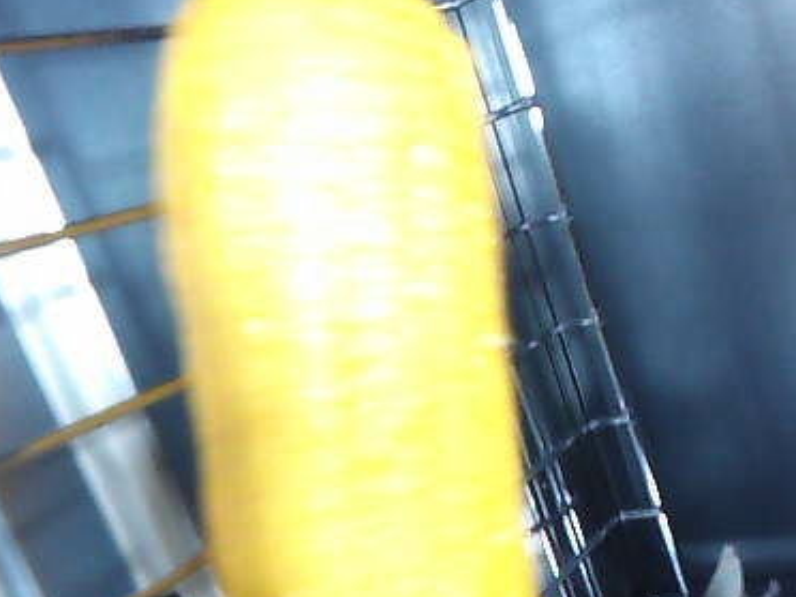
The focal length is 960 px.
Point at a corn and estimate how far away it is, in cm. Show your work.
Location: (354, 503)
Edge pixels: (202, 464), (519, 429)
Size in pixels = sqrt((519 - 202)^2 + (464 - 429)^2) = 319 px
Real size: about 4.1 cm
Depth = focal length * real size / size in pixels = 960 * 4.1 / 319 = 12.3 cm
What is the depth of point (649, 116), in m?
0.26
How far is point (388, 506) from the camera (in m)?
0.12
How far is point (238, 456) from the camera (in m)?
0.12
